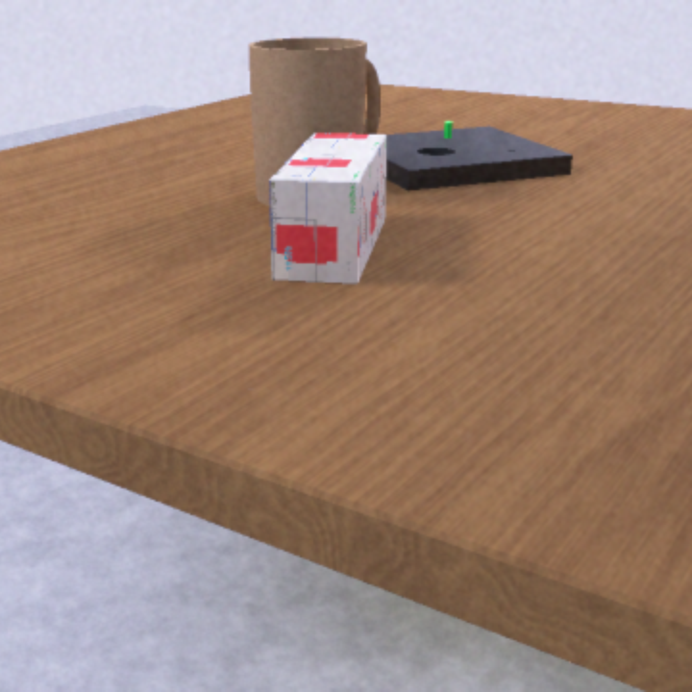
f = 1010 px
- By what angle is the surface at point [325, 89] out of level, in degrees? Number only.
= 89
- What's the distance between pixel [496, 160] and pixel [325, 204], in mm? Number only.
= 260
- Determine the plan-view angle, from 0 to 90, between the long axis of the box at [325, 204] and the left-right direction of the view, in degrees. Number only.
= 81
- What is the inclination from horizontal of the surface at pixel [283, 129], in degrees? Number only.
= 88
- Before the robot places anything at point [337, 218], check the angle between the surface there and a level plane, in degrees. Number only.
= 90
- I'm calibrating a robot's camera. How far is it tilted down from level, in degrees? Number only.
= 23
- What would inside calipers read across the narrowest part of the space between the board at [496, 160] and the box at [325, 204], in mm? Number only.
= 82
